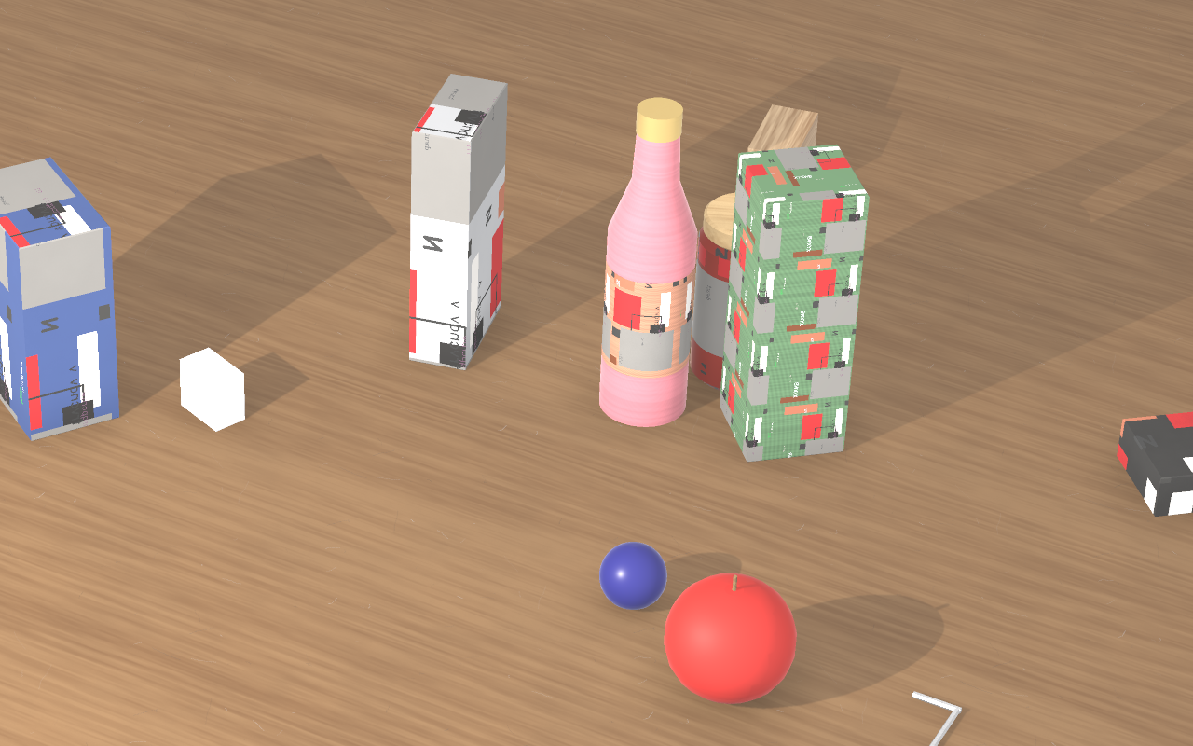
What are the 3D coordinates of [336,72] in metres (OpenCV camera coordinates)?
(-0.209, -0.242, 2.637)

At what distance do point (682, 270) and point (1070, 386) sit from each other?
31.2 centimetres

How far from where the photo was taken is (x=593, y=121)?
2.587m

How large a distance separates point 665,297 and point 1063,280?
0.382 metres

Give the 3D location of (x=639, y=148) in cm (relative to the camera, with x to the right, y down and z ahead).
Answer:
(2.8, -14.6, 214.0)

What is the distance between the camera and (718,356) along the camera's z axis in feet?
7.400

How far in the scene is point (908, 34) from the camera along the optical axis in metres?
2.732

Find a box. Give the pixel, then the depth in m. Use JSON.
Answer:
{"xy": [55, 304], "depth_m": 2.144}

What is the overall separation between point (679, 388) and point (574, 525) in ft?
0.486

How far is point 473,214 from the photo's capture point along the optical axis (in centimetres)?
222.7

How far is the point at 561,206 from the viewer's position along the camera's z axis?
8.123 ft

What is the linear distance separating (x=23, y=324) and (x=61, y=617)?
0.705 feet

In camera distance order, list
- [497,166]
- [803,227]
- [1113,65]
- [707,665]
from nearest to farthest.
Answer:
[707,665], [803,227], [497,166], [1113,65]

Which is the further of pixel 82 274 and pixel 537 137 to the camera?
pixel 537 137

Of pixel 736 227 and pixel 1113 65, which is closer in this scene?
pixel 736 227

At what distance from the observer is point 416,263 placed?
224.6 cm

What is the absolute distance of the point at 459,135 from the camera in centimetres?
218.9

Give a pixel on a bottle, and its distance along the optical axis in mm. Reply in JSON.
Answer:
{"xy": [650, 280], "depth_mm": 2171}

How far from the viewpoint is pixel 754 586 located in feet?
6.471
